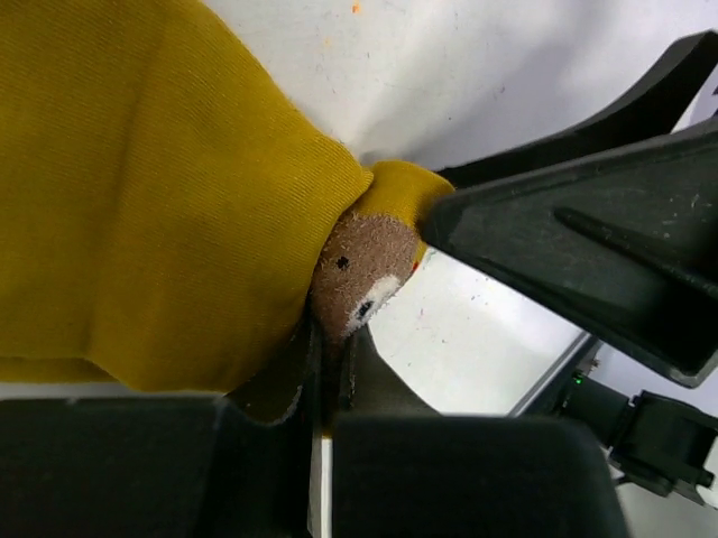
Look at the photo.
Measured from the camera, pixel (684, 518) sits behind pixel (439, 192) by 46.7 cm.
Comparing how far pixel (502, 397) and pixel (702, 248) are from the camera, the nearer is pixel (702, 248).
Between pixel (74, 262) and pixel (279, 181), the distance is 4.9 cm.
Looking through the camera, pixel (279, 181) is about 10.8 cm away.
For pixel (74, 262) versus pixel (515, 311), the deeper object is pixel (515, 311).
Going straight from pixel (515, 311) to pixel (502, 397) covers 9.2 cm.
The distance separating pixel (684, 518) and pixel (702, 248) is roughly 69.4 cm.
